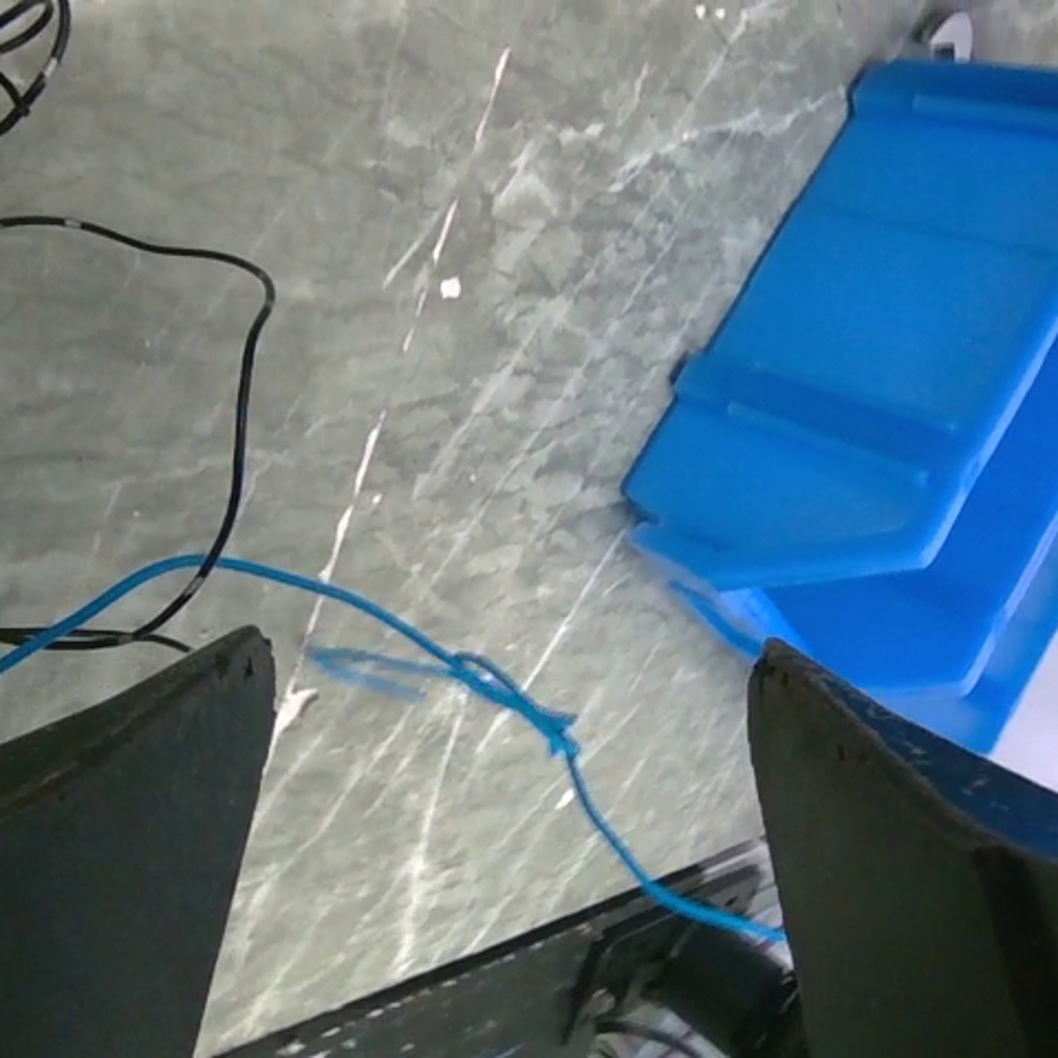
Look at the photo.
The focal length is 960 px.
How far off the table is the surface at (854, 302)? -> 4.6 cm
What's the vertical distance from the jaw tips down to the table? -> 10.8 cm
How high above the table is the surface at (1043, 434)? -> 9.2 cm
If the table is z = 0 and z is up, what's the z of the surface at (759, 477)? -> 5.1 cm
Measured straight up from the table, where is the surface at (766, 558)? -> 7.0 cm
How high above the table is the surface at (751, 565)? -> 6.7 cm
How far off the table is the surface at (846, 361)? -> 5.6 cm
